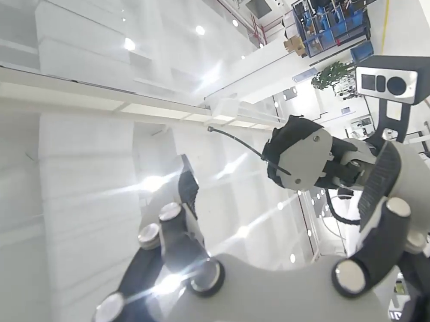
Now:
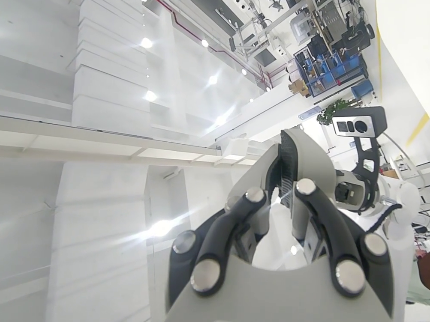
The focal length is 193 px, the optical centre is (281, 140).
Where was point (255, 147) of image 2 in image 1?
[246, 109]
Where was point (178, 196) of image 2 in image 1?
[168, 154]
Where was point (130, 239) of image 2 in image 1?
[122, 192]
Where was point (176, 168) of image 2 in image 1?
[164, 126]
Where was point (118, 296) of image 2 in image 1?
[116, 241]
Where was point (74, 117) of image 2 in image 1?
[42, 63]
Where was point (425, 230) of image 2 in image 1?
hidden
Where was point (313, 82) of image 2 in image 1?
[310, 40]
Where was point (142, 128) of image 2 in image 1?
[123, 81]
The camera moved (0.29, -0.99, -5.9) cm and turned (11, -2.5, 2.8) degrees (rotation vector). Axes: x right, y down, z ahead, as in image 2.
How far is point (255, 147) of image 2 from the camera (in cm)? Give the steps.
In image 1: (246, 109)
Lens distortion: small
Without the rotation = (246, 109) rotated by (-11, 2.5, -2.8) degrees = (254, 148)
Disparity in x = 254 - 255 = -1 px, too small to triangulate
Depth by eye ≈ 657.2 cm
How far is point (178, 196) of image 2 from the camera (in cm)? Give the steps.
In image 1: (168, 154)
Lens distortion: small
Without the rotation = (168, 154) rotated by (-11, 2.5, -2.8) degrees = (177, 197)
Disparity in x = 177 - 178 = -1 px, too small to triangulate
Depth by eye ≈ 467.6 cm
